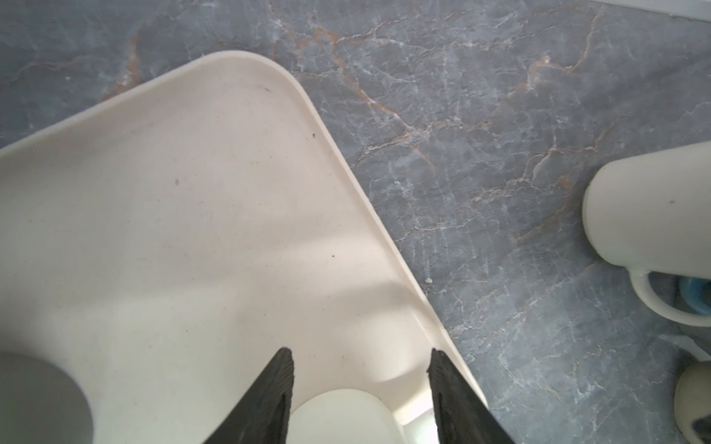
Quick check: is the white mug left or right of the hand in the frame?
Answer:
right
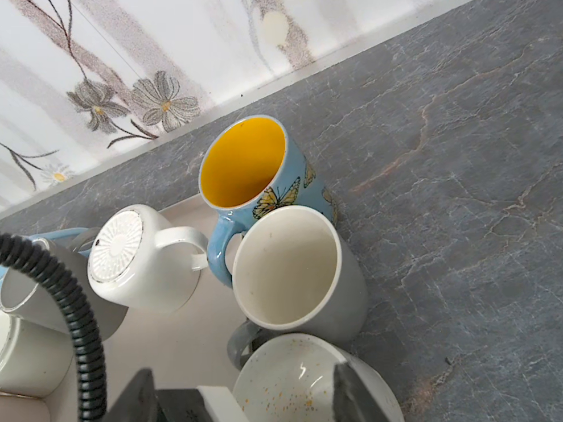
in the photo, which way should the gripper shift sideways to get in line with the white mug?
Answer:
left
